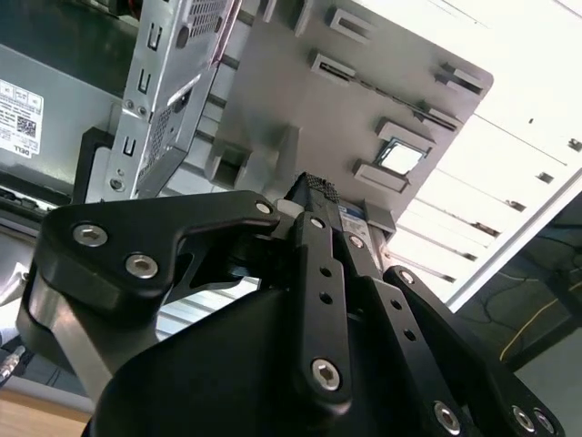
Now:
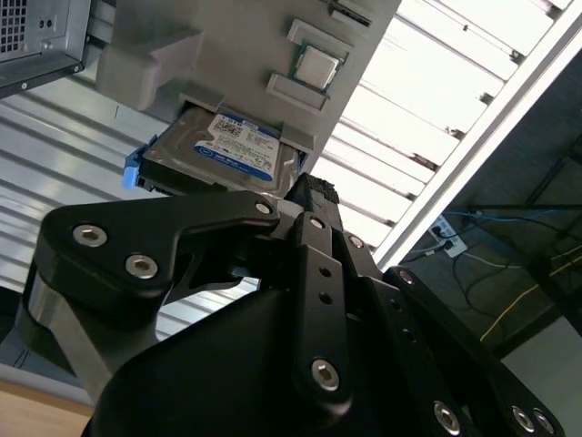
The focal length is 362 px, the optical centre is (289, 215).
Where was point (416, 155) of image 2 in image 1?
[477, 223]
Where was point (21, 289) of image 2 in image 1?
hidden
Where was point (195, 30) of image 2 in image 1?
[295, 127]
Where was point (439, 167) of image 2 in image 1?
[499, 233]
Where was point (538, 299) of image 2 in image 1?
[557, 311]
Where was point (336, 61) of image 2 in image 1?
[419, 154]
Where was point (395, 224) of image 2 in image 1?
[454, 280]
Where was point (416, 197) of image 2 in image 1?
[475, 257]
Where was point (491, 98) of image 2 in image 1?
[549, 177]
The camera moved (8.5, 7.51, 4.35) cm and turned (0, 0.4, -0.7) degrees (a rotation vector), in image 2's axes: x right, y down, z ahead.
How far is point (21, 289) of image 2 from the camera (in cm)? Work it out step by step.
In image 1: hidden, so can't triangulate
Estimated depth ≈ 49.6 cm
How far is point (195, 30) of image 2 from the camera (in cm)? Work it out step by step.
In image 1: (295, 127)
Lens distortion: small
Without the rotation = (295, 127) rotated by (0, -0.4, 0.7) degrees = (294, 127)
Disparity in x = 294 - 195 = 99 px
Pixels from centre = 294 - 289 = 5 px
Depth = (focal length · move right - pixels from centre · move ahead) / disparity = (362 · 8.5 - 5 · 4.35) / 99 = (3077 - 21.75) / 99 = 3055.25 / 99 = 30.9 cm
